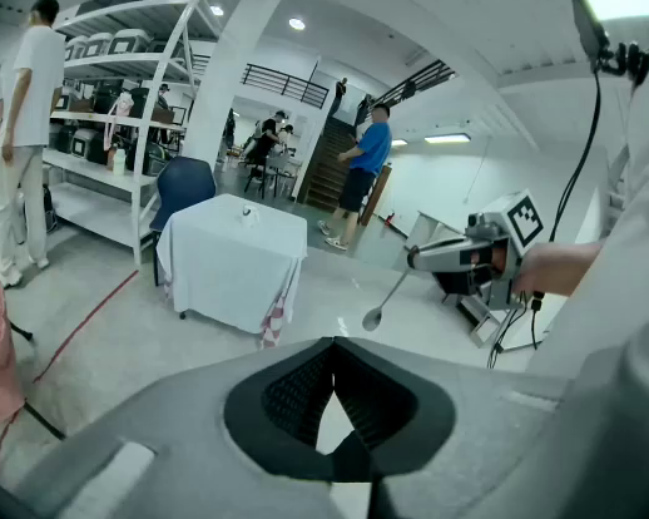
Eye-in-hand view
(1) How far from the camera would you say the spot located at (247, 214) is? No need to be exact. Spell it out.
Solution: Ninety centimetres.
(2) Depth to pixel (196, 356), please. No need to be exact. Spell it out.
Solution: Ninety-two centimetres.
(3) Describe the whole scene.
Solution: A bright indoor workspace has a table covered with a pale cloth, a dark blue chair and white shelves loaded with cases. Several people are around the room, including one in a blue shirt near a staircase. On the right, a hand holds a device with a spoon, and part of a gripper fills the bottom of the view.
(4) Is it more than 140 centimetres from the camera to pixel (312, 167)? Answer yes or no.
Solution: Yes.
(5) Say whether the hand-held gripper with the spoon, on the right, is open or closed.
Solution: Closed on the spoon
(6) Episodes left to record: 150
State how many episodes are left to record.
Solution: There are 150 episodes left to record.
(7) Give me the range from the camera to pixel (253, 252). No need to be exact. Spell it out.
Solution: Eighty-two centimetres.
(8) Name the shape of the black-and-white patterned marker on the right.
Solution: Square
